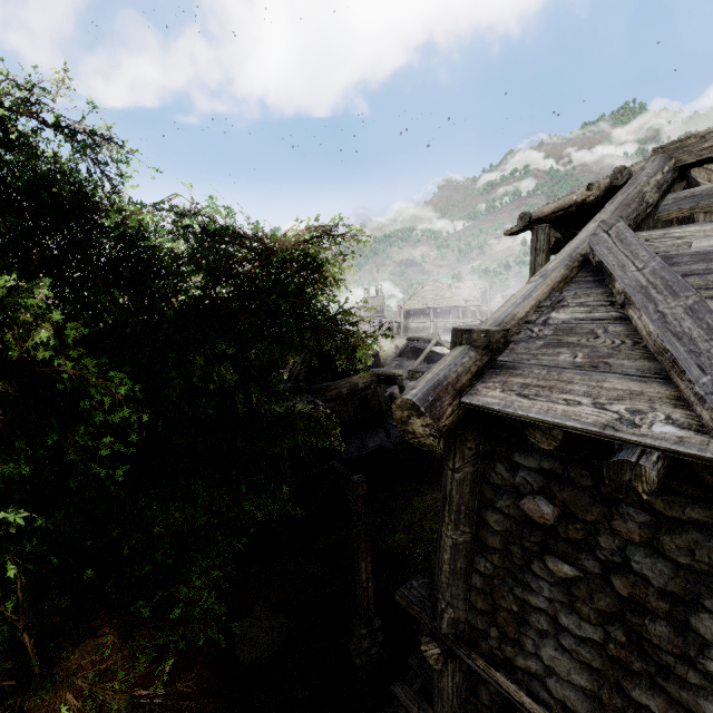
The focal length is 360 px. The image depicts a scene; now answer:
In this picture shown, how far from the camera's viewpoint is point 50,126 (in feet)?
13.4

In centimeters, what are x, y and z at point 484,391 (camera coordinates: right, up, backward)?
(106, -29, -297)

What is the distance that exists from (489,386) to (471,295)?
74.9 meters

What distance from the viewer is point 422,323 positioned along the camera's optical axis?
57.1m

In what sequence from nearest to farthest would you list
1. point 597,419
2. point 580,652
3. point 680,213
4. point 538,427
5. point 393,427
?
point 597,419 → point 538,427 → point 580,652 → point 680,213 → point 393,427

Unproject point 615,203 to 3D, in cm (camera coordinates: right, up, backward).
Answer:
(359, 212, -495)

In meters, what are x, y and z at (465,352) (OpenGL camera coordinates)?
(1.03, 0.04, -3.37)

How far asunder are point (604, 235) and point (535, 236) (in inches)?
166

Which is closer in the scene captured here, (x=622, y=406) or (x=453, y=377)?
(x=622, y=406)

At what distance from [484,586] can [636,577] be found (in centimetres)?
148

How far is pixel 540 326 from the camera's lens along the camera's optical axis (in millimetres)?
3395

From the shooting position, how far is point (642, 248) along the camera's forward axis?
352 cm

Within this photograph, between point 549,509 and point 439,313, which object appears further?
point 439,313

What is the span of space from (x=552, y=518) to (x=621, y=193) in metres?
4.87

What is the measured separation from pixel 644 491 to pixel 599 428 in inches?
15.4

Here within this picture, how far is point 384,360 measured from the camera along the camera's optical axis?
54094mm

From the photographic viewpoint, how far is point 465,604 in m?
3.80

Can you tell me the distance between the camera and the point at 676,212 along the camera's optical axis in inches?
167

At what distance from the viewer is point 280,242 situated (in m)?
5.63

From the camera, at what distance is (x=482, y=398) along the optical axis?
9.52ft

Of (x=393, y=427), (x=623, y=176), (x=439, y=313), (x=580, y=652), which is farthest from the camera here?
(x=439, y=313)

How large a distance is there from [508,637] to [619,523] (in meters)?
1.75

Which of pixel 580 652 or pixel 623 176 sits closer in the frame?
pixel 580 652
